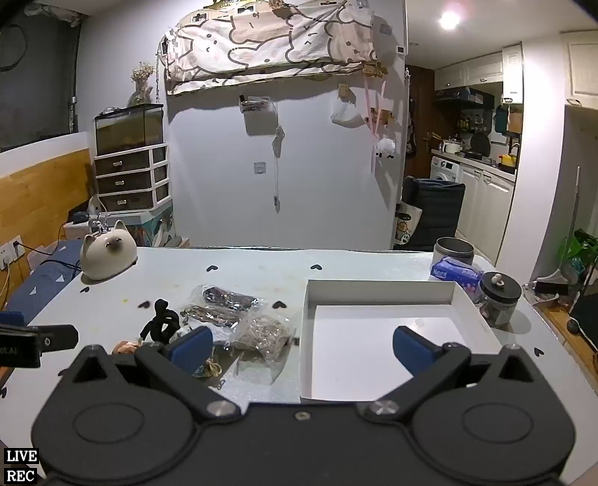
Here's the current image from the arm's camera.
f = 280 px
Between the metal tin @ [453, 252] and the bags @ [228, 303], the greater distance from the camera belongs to the metal tin.
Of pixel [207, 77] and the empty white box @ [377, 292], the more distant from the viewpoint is pixel [207, 77].
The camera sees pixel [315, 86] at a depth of 104.4 centimeters.
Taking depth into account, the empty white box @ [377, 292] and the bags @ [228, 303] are 28.2 centimeters apart.
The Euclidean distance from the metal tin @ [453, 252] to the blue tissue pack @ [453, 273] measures 9.2 centimeters.
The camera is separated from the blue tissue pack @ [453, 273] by 52.8 centimeters.
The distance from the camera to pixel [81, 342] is 38.1 centimeters.
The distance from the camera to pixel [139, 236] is 107.6 centimeters.
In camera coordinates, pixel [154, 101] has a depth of 107.7 centimeters.
